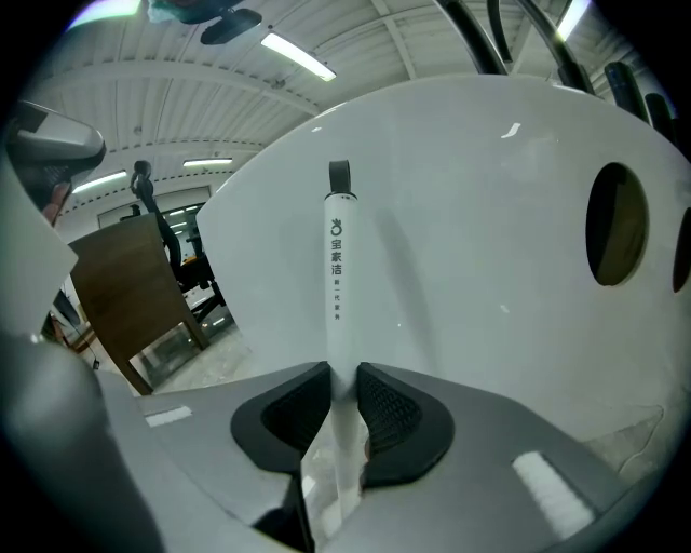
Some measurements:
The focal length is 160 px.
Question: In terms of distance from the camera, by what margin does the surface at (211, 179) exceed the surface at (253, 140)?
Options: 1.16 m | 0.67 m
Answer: 0.67 m

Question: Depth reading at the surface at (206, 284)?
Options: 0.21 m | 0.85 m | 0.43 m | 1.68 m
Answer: 0.85 m

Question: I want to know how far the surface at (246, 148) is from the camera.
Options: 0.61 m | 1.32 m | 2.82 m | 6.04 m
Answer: 2.82 m

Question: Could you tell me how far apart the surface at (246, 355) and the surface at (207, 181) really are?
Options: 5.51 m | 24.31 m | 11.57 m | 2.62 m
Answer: 5.51 m

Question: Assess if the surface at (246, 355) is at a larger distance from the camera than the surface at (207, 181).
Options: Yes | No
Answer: No

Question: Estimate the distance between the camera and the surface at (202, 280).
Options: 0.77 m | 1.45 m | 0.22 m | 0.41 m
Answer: 0.77 m

